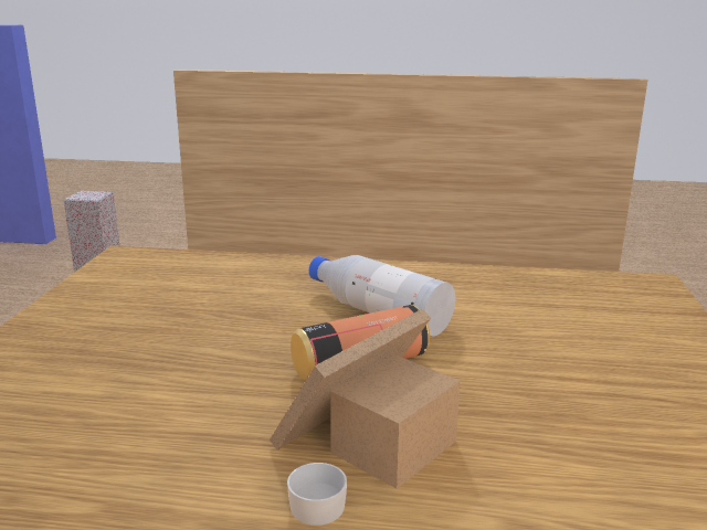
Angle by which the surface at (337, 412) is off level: 90°
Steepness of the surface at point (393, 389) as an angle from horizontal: 0°
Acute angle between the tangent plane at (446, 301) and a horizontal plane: 90°
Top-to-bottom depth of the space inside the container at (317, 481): 17 mm
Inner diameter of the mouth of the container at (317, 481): 40 mm
